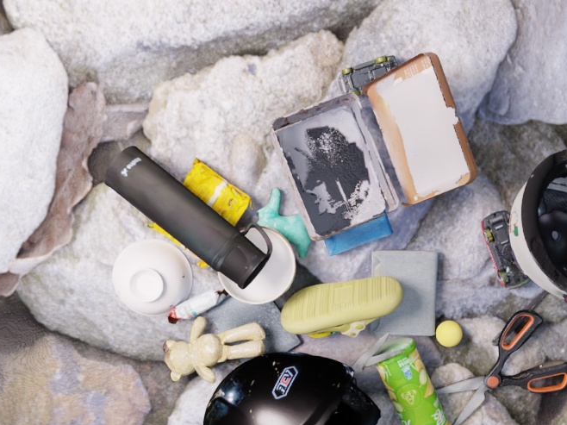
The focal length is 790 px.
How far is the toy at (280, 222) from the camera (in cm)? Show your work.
Edges: (259, 209), (309, 248)
Actual size ≈ 9.4 cm
Size in pixels = √((309 - 259)² + (248 - 209)²) = 63 px
Distance = focal length · actual size / size in pixels = 790 · 9.4 / 63 = 117.9 cm
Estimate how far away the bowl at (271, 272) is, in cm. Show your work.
Edges: (281, 234), (235, 299)
Actual size ≈ 11.6 cm
Size in pixels = √((281 - 235)² + (299 - 234)²) = 80 px
Distance = focal length · actual size / size in pixels = 790 · 11.6 / 80 = 114.5 cm
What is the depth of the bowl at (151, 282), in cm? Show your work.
Edges: (111, 276), (192, 276)
Actual size ≈ 11.9 cm
Size in pixels = 192 - 111 = 81 px
Distance = focal length · actual size / size in pixels = 790 · 11.9 / 81 = 116.1 cm
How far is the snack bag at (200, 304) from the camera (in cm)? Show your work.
Edges: (168, 321), (225, 292)
Actual size ≈ 9.6 cm
Size in pixels = √((225 - 168)² + (321 - 292)²) = 64 px
Distance = focal length · actual size / size in pixels = 790 · 9.6 / 64 = 118.5 cm
